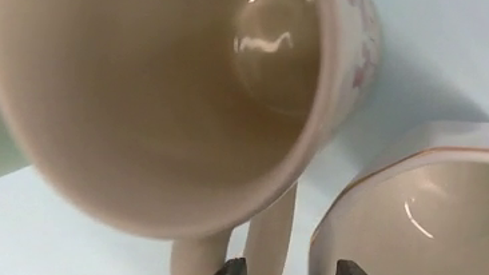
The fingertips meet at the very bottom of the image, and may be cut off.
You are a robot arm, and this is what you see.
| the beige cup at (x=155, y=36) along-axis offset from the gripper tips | 3.2 inches. |
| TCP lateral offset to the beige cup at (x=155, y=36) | Left by 1.9 inches. |
